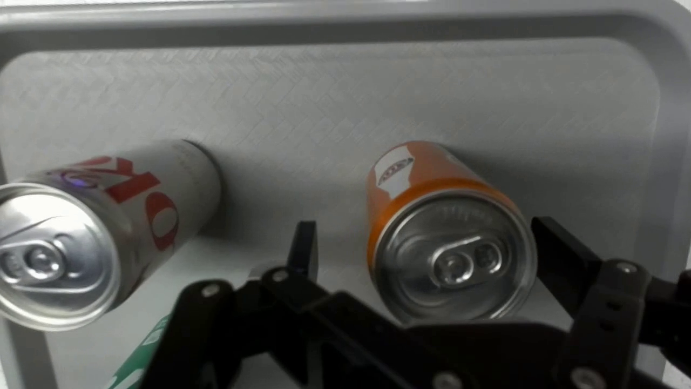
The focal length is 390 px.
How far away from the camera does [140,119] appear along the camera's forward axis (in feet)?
0.741

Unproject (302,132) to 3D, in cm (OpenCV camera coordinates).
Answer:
(-2.7, -3.3, 22.5)

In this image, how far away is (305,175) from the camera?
0.758 ft

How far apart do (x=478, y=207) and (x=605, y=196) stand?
14.9 centimetres

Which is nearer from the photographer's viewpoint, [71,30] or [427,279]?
[427,279]

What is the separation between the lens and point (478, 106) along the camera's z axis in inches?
8.58

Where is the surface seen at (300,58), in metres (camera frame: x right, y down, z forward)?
(-0.026, -0.071, 0.214)

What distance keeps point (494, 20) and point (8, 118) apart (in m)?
0.274

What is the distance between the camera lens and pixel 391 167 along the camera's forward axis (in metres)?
0.178

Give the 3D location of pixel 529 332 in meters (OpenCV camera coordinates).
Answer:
(0.041, 0.033, 0.090)

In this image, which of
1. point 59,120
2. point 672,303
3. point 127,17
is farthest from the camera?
point 59,120

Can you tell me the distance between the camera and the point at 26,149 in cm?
23.2

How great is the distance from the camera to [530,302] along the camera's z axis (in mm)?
247

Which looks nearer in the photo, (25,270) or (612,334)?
(612,334)

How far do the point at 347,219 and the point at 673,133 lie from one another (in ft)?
0.598

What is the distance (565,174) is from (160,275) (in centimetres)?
25.3

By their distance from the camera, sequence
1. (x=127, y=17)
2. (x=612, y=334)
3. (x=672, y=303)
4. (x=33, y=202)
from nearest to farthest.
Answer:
(x=612, y=334) → (x=672, y=303) → (x=33, y=202) → (x=127, y=17)

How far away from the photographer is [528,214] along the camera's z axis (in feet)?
0.764

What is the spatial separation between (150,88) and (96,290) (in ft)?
0.417

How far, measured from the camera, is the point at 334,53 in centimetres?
21.3

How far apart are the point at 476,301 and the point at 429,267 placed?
21 millimetres

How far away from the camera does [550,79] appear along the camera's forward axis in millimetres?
213

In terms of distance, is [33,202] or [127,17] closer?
[33,202]
